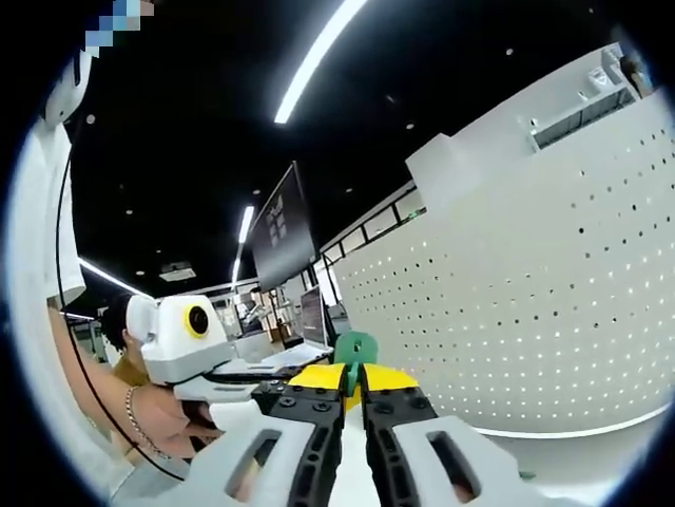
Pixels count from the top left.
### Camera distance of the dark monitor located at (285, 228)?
I'd estimate 31.1 in.

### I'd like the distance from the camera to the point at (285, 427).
About 2.0 in from the camera.

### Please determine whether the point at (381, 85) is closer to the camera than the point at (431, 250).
No

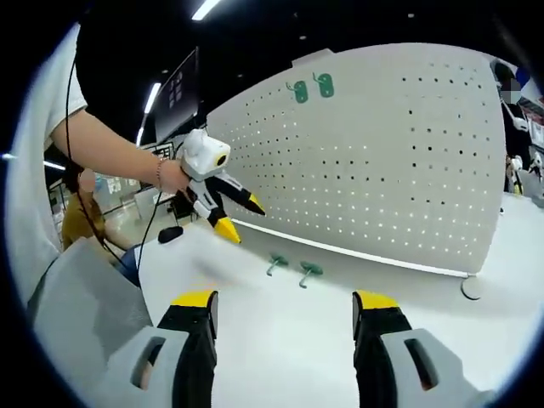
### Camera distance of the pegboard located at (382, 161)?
I'd estimate 9.2 in.

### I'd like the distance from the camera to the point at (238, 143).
About 17.2 in from the camera.

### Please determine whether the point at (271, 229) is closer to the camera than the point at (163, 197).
Yes

